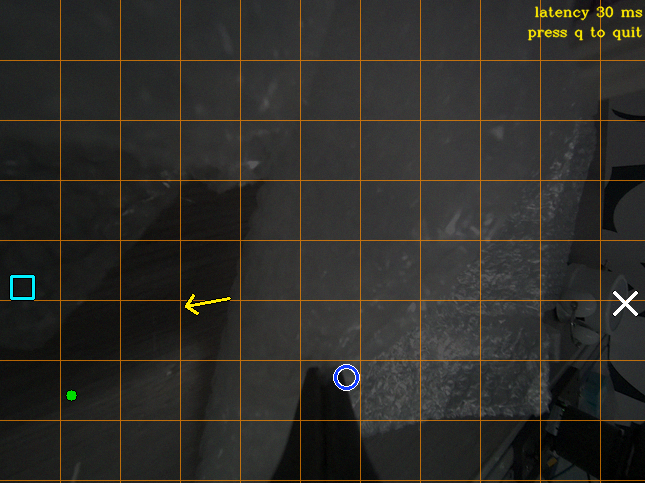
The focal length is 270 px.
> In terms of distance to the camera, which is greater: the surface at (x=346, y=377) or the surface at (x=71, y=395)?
the surface at (x=346, y=377)
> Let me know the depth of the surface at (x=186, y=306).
11.6 cm
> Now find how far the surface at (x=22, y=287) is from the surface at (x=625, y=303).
56.5 cm
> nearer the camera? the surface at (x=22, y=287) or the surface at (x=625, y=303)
the surface at (x=22, y=287)
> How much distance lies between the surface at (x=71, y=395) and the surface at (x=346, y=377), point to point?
13.3 cm
